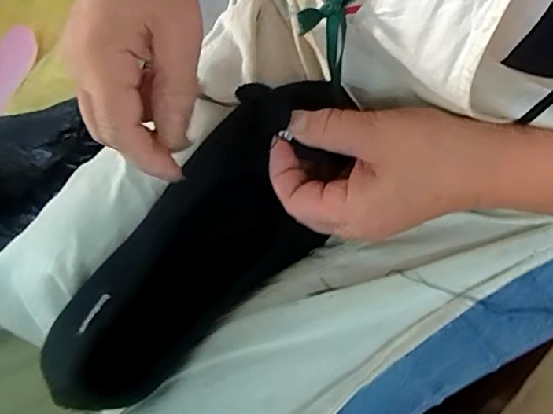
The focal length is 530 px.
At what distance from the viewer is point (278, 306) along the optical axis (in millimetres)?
301

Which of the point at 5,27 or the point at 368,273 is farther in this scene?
the point at 5,27

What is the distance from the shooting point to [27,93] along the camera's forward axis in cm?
74.9

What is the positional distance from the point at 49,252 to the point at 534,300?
1.003 feet

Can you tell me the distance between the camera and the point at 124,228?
34.3 centimetres

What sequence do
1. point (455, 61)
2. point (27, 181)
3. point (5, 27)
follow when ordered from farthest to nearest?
1. point (5, 27)
2. point (27, 181)
3. point (455, 61)

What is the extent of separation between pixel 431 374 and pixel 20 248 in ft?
0.911

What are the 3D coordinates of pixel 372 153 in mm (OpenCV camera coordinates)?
(50, -28, 272)

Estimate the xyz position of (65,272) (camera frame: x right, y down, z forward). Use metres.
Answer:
(-0.131, 0.041, 0.334)

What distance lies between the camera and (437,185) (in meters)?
0.256

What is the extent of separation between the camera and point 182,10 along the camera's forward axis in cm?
27.7

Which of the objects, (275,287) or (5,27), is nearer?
(275,287)

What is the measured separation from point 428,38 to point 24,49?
2.851ft

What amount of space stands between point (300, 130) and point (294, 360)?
0.126 m

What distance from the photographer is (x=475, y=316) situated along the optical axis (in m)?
0.304

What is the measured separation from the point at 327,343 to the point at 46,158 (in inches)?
17.21

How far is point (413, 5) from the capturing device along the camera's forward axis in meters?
0.194

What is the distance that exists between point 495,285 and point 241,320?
150 mm

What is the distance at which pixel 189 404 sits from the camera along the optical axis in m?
0.272

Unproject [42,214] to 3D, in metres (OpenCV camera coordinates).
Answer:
(-0.162, 0.006, 0.374)

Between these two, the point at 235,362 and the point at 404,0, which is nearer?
the point at 404,0

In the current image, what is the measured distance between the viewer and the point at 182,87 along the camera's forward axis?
11.27 inches

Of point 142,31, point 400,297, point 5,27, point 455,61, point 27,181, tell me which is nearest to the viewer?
point 455,61
